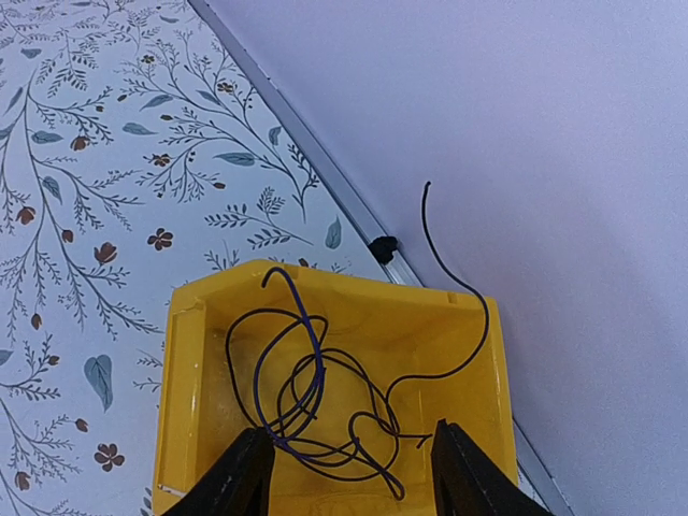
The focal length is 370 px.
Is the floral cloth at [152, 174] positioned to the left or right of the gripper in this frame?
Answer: Left
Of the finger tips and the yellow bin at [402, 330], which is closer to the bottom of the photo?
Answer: The finger tips
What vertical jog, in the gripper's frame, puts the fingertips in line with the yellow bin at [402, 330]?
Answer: 4.3 cm down
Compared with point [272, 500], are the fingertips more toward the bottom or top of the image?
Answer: Top
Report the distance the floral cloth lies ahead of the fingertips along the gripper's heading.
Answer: 18.5 cm
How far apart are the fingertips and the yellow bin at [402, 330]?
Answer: 12.3 cm
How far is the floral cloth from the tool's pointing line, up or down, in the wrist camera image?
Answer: 3.8 cm up
